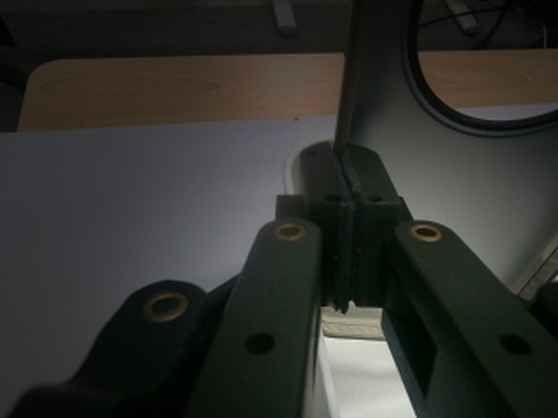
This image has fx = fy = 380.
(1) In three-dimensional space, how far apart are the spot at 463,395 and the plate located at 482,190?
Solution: approx. 10.1 cm
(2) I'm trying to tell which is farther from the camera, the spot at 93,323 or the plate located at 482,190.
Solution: the spot at 93,323
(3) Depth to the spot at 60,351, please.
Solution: approx. 19.3 cm
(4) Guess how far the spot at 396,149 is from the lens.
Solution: approx. 12.2 cm
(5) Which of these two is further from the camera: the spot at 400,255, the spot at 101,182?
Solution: the spot at 101,182
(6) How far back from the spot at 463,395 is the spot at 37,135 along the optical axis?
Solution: approx. 20.9 cm
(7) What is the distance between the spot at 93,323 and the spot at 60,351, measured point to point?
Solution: approx. 1.8 cm
